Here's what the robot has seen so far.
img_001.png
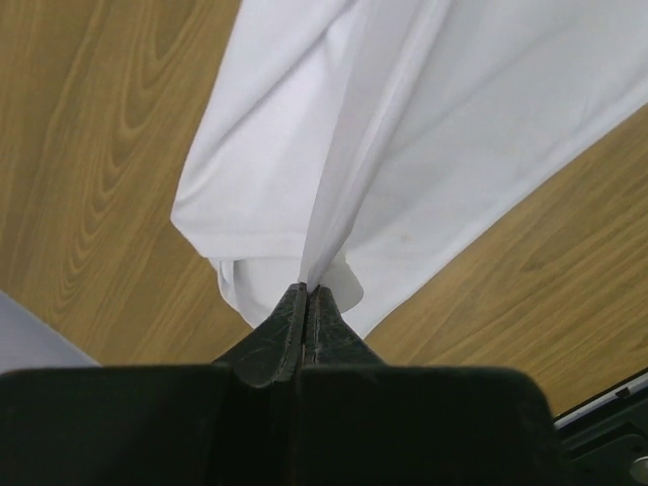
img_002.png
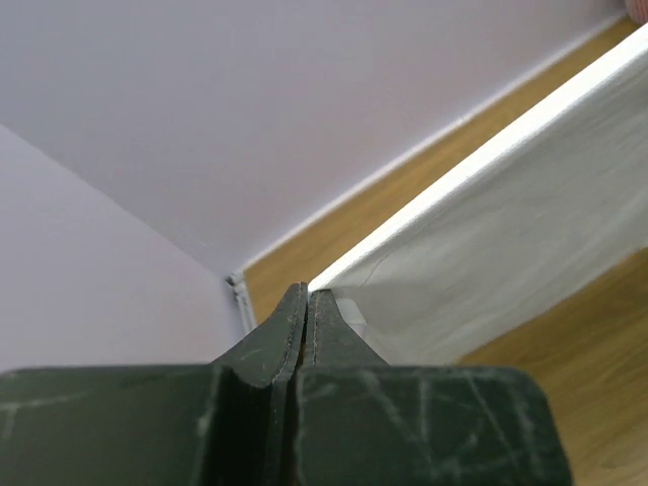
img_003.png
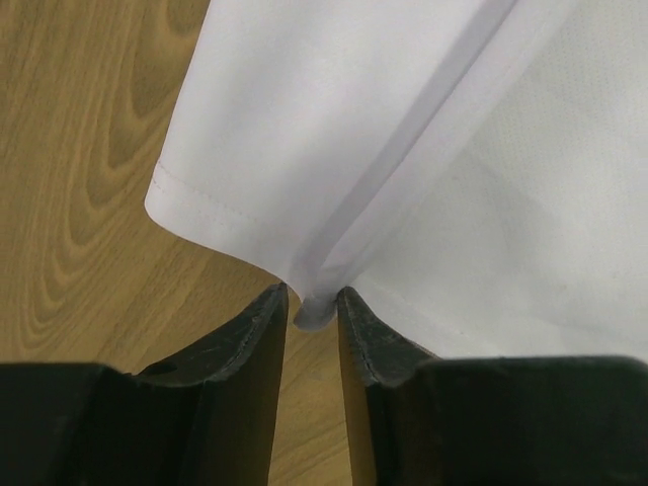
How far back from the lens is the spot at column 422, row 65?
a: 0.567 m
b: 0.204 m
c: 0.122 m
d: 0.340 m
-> c
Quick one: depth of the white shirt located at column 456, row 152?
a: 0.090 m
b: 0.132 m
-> b
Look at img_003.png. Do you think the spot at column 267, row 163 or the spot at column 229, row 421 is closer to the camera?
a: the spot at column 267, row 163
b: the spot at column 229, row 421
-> b
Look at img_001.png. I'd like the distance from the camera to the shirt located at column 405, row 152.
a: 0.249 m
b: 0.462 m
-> a
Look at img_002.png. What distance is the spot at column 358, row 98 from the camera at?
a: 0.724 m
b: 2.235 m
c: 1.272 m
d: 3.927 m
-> a
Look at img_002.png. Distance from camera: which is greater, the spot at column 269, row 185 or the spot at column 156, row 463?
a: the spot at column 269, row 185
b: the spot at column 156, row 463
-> a
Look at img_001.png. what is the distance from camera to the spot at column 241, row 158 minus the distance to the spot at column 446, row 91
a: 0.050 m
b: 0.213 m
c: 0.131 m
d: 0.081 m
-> a
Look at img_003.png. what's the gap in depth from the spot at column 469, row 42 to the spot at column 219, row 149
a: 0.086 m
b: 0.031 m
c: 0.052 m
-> b
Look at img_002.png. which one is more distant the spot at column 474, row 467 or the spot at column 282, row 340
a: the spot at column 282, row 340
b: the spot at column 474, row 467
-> a
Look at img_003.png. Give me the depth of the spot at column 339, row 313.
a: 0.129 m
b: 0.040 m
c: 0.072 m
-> a
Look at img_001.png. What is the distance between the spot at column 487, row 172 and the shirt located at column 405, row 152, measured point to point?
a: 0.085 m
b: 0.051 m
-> b
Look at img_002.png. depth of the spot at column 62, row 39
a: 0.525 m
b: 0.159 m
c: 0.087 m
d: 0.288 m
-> a
